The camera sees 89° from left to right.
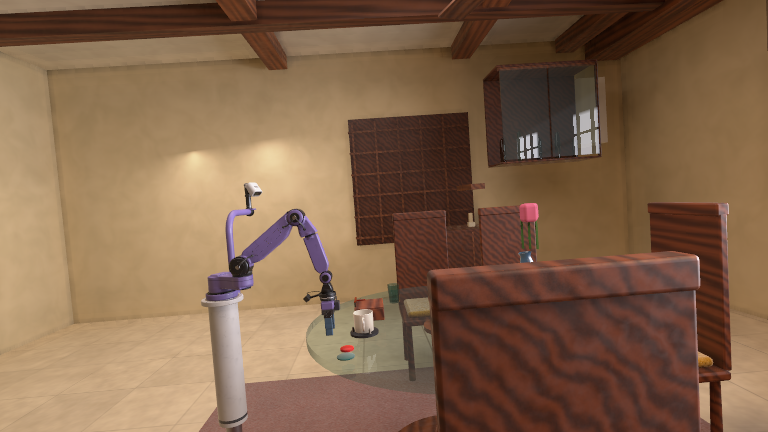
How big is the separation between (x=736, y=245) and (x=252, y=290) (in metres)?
5.43

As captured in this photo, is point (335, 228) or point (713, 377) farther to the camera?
point (335, 228)

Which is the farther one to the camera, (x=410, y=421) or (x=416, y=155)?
(x=416, y=155)

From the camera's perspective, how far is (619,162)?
5.35m

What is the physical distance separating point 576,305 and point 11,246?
5786 mm

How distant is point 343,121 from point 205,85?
1846 mm

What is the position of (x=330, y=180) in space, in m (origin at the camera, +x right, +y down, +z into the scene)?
(-0.713, -0.473, 5.204)

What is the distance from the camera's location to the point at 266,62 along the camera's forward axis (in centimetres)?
479.6

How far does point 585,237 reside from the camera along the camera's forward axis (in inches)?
211.66

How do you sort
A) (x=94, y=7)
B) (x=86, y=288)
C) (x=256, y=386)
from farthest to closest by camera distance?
(x=86, y=288) → (x=94, y=7) → (x=256, y=386)

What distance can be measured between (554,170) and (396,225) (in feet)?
10.29

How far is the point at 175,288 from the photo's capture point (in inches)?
203.89

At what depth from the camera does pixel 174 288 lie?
16.989ft

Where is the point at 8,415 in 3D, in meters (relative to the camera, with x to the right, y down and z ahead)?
(-2.676, 1.422, 2.785)

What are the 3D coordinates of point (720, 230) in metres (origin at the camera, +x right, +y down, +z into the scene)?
(1.508, 0.065, 1.751)

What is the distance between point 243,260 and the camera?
4.999 ft

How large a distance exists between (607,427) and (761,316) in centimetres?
435.3

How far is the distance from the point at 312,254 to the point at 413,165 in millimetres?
3791

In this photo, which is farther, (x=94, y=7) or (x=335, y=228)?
(x=335, y=228)

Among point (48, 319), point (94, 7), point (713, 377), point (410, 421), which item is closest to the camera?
point (713, 377)

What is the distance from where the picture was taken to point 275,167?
16.956ft

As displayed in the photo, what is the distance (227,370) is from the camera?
160.0 cm

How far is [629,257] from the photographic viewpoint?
0.65 metres
